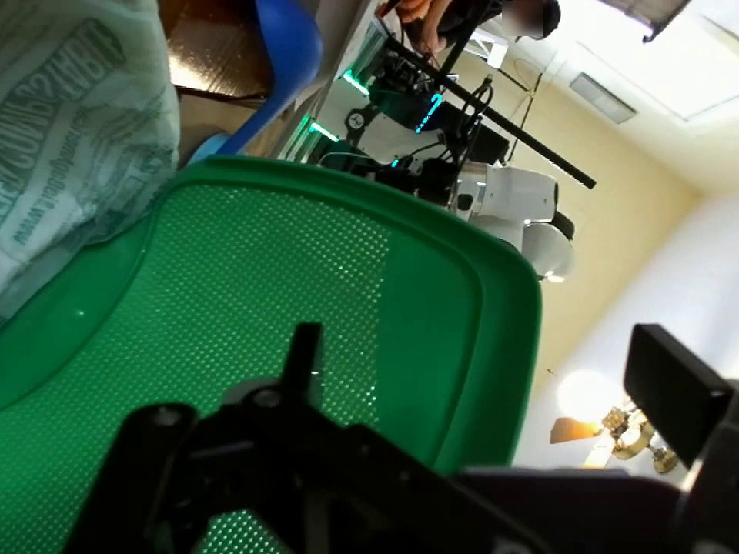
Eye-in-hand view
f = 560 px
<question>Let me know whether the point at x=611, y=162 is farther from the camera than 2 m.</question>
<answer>Yes</answer>
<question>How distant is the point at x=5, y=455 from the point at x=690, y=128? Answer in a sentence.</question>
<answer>It comes to 3.26 m.</answer>
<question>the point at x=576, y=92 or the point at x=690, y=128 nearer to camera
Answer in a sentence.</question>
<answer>The point at x=690, y=128 is closer.</answer>
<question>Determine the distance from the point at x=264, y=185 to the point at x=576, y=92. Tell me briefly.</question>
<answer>3.46 m or so.</answer>
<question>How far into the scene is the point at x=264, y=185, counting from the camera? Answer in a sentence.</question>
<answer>It's roughly 0.26 m from the lens.</answer>
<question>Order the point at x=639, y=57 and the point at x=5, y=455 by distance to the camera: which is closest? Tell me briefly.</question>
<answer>Closer: the point at x=5, y=455</answer>
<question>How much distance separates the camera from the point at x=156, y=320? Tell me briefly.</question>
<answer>Estimated at 0.25 m.</answer>
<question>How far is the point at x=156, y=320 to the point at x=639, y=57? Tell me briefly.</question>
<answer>About 3.03 m apart.</answer>
